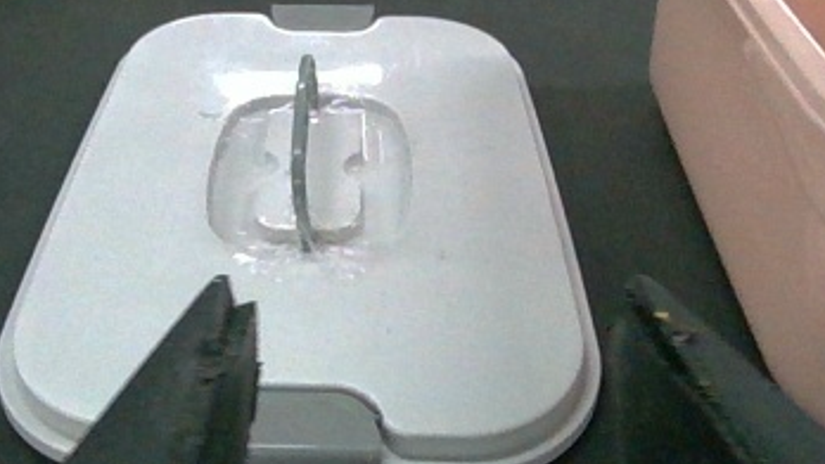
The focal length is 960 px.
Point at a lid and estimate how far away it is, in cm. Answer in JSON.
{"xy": [340, 164], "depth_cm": 46.8}
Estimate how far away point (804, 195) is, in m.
0.32
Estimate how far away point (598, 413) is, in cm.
35.9
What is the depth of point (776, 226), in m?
0.34
